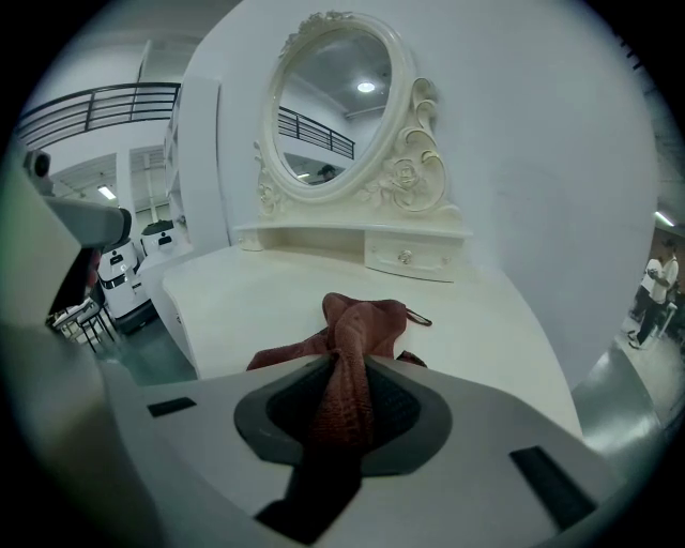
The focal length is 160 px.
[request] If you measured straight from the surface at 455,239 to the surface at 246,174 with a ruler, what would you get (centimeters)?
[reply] Approximately 91.8 cm.
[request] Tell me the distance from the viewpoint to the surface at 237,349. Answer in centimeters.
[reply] Around 15.3 cm.
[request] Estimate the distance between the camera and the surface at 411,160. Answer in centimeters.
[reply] I'd estimate 29.5 cm.
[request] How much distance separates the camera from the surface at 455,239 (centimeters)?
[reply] It's 22.0 cm away.
